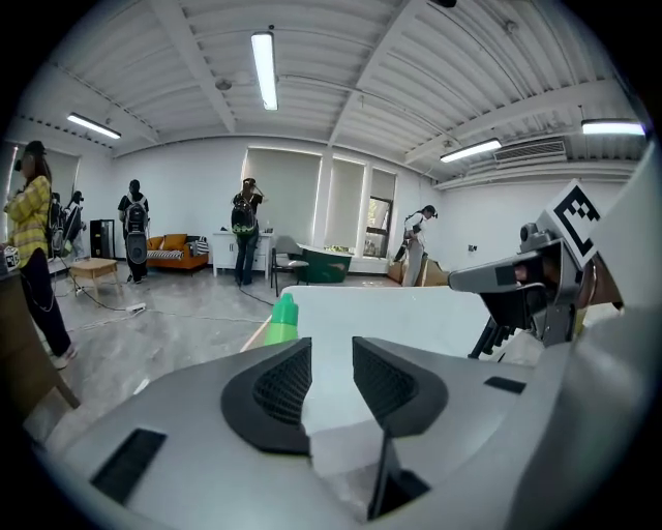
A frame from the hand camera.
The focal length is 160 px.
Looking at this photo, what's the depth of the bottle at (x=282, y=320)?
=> 15.2 cm.
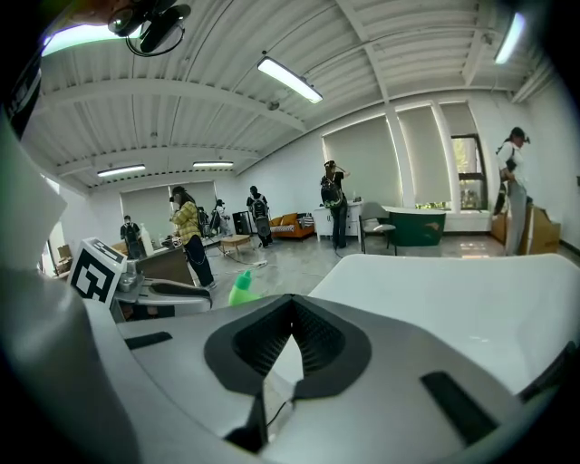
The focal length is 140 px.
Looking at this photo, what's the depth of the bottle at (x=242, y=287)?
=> 25.1 cm.
